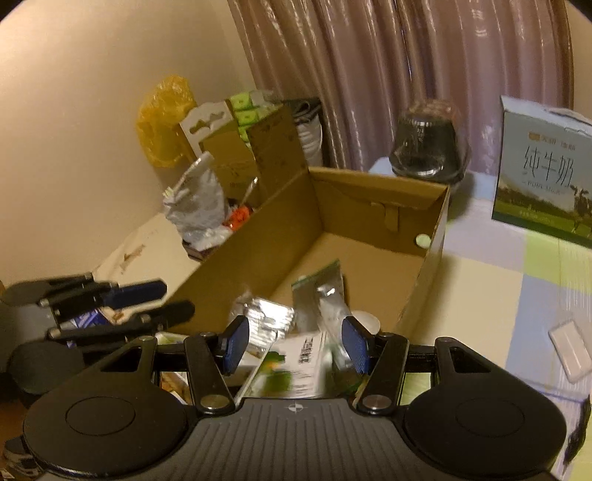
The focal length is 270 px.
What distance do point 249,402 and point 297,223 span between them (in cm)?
36.7

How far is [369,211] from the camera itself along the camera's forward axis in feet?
1.255

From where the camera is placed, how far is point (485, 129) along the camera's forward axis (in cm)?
101.2

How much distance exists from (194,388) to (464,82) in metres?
1.465

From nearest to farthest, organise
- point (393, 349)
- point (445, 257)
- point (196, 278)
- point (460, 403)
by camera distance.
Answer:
point (460, 403) < point (393, 349) < point (196, 278) < point (445, 257)

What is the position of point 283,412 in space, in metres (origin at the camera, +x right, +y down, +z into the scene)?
(-0.003, 0.035, 0.055)

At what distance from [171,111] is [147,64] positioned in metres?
0.412

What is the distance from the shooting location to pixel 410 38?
2.869ft

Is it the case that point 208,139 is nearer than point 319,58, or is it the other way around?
point 208,139

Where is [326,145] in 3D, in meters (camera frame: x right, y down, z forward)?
(0.181, -0.649, 1.533)

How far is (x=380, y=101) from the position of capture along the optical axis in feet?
4.165

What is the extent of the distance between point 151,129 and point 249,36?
0.888 metres

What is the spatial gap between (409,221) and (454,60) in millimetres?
1156

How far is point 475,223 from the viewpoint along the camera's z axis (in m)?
0.403

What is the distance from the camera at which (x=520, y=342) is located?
24.4 cm

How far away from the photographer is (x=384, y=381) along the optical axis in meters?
0.067

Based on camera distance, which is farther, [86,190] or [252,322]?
[86,190]

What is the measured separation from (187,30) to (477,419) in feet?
6.339

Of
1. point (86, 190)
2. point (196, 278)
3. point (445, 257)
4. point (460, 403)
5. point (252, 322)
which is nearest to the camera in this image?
point (460, 403)

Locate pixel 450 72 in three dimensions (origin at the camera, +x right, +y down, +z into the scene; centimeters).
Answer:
(72.1, -85.3, 91.9)

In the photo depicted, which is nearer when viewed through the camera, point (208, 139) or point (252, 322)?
point (252, 322)

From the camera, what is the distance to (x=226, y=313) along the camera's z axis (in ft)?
1.117

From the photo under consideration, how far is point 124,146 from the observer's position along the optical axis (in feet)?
3.856
